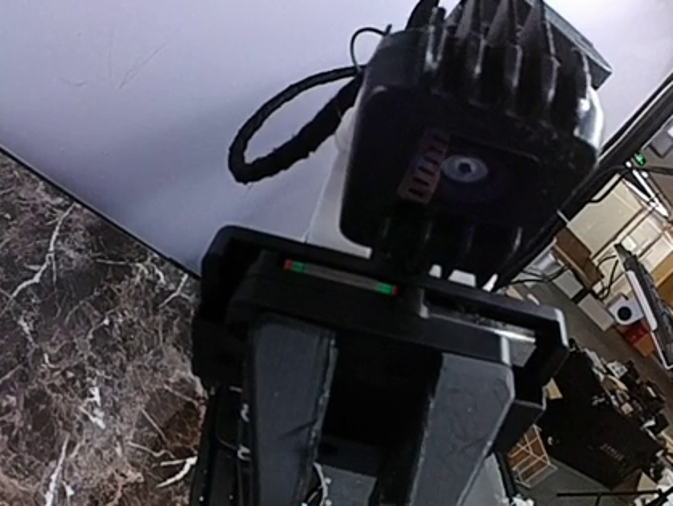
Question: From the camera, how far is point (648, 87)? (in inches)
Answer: approx. 25.6 in

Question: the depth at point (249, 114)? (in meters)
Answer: approx. 0.661 m

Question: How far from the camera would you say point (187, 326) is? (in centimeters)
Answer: approx. 60.4 cm

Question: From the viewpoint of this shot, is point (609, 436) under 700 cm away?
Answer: yes

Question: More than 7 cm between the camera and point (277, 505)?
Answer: yes

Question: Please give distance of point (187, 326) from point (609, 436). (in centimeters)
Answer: approx. 345.0 cm

